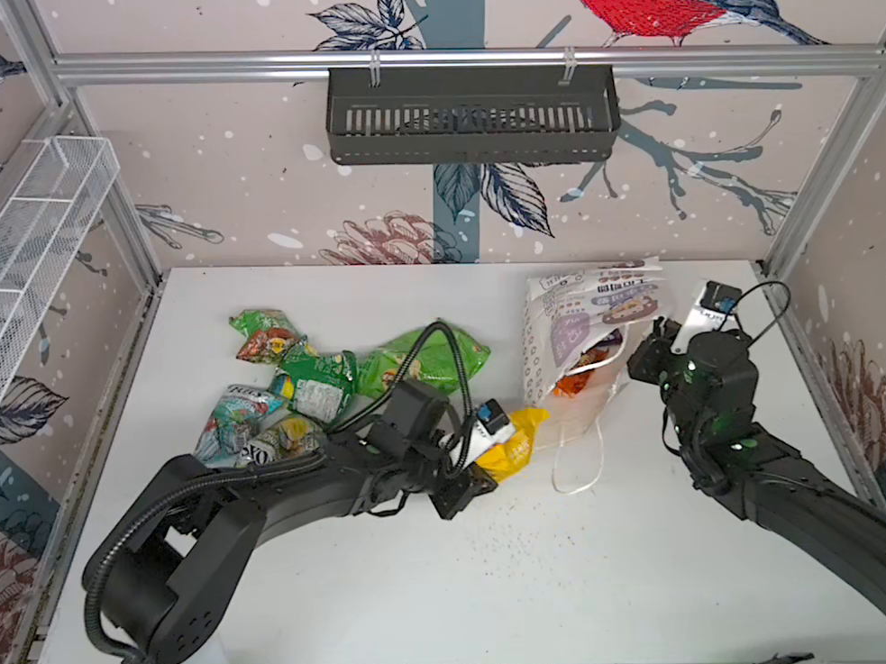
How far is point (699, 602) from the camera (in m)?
0.843
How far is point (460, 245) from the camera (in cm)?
123.7
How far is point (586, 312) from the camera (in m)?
0.917
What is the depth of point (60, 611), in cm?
84.8
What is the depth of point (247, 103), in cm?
101.7
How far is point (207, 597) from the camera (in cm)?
46.8
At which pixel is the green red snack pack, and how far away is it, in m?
(268, 334), 1.056 m
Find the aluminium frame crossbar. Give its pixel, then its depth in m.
(67, 66), 0.934 m
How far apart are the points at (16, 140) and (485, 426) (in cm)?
74.5
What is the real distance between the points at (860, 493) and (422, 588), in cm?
66.6
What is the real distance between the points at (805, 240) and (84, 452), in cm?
128.5
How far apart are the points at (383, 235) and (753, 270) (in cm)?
70.0
